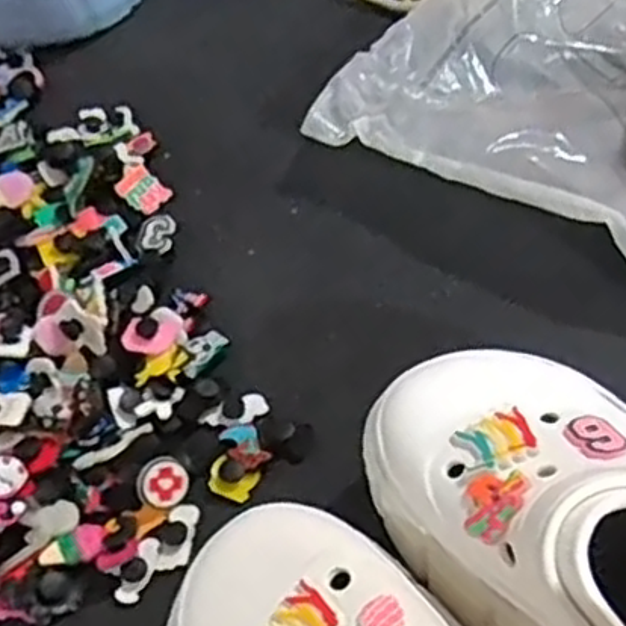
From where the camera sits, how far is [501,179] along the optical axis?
0.459m

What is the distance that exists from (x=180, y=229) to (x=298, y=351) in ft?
0.363

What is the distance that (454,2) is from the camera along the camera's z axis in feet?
1.819

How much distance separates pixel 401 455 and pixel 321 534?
0.140 ft

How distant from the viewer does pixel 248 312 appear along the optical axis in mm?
492

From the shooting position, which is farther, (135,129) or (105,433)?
(135,129)

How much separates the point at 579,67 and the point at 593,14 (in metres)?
0.038

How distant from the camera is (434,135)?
0.509 m

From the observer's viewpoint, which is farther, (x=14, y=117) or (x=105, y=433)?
(x=14, y=117)

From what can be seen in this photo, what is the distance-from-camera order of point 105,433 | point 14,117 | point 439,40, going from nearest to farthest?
point 105,433 → point 439,40 → point 14,117

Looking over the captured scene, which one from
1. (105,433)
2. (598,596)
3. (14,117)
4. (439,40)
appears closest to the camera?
(598,596)

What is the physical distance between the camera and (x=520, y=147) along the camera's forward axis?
469 millimetres

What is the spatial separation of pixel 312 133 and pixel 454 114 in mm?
84

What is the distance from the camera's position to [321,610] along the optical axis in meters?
0.301

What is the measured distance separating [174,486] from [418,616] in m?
0.173

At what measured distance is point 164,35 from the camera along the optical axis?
2.112ft

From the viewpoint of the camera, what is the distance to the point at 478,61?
0.531 metres

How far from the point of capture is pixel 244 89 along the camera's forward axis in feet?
1.947

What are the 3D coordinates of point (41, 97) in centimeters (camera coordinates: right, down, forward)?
(-16.8, -13.7, 62.7)

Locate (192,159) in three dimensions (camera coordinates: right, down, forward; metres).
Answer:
(-0.068, -0.091, 0.564)

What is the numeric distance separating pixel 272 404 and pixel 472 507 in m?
0.167

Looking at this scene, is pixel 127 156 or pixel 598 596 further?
pixel 127 156

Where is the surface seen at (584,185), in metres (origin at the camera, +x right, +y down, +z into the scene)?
(0.145, -0.068, 0.459)
